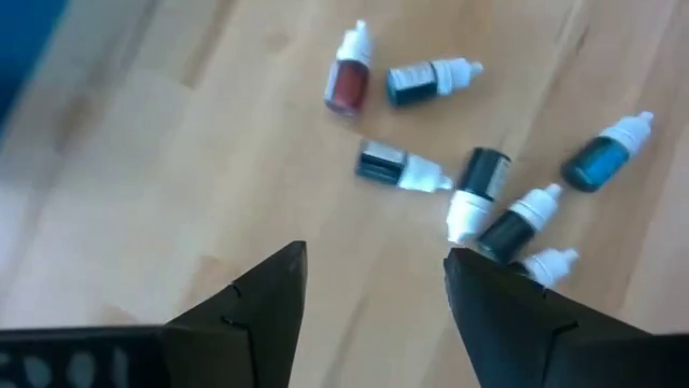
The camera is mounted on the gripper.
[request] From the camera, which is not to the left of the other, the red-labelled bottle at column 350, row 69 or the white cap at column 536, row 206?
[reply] the white cap
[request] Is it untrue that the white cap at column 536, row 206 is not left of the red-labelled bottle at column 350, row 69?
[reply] no
